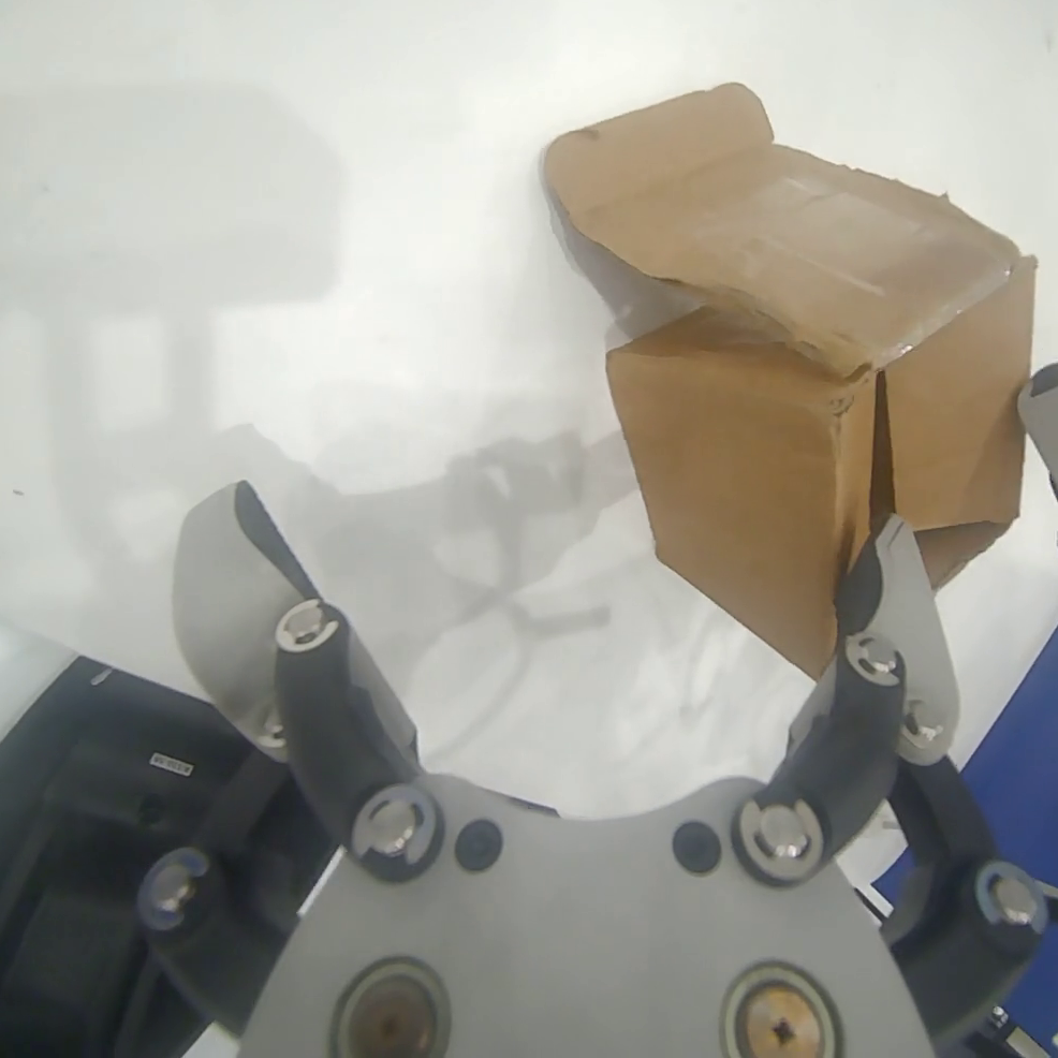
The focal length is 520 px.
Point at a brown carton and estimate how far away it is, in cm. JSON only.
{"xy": [850, 371], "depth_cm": 9.5}
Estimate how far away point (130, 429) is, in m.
0.11
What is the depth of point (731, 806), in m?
0.06
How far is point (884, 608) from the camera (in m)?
0.10
